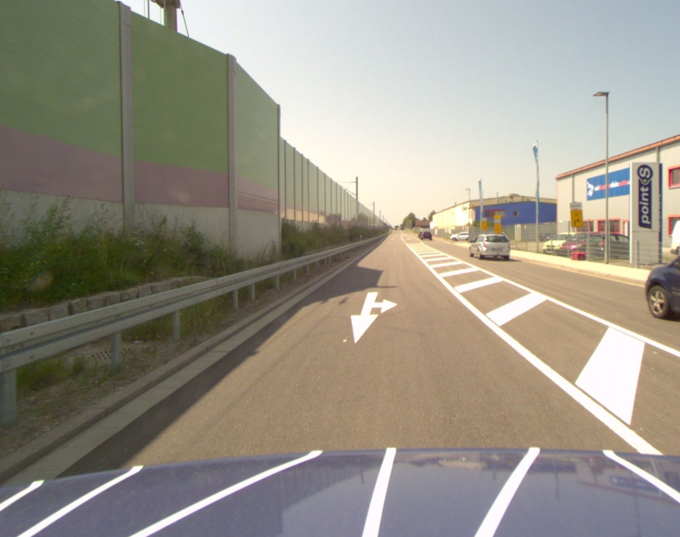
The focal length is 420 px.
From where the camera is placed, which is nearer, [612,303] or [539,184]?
[612,303]

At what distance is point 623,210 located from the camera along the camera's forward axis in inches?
1207

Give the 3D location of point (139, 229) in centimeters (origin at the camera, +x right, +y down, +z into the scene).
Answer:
(-467, -96, 1075)

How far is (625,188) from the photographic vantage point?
98.8 feet

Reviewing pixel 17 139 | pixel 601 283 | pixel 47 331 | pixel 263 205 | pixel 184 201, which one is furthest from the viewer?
pixel 263 205

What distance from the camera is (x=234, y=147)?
13.0 metres

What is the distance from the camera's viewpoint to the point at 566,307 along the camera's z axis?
29.0ft

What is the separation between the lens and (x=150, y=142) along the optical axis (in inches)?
425

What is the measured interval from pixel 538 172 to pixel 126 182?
26.6 meters

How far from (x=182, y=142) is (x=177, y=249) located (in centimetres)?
298

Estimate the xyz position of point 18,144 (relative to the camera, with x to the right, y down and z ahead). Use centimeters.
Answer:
(-521, -207, 759)

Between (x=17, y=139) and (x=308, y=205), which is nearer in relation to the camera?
(x=17, y=139)

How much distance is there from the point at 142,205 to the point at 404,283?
766 cm

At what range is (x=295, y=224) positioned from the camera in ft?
88.4

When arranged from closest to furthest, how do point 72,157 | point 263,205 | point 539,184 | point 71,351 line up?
point 71,351
point 72,157
point 263,205
point 539,184

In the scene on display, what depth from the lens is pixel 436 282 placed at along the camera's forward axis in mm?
13184

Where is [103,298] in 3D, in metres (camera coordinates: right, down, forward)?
(-3.80, 0.47, 7.59)

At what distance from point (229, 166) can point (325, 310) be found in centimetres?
588

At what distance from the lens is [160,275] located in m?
9.51

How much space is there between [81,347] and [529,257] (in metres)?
23.9

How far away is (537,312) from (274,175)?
39.3 ft

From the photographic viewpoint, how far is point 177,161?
11.5 metres
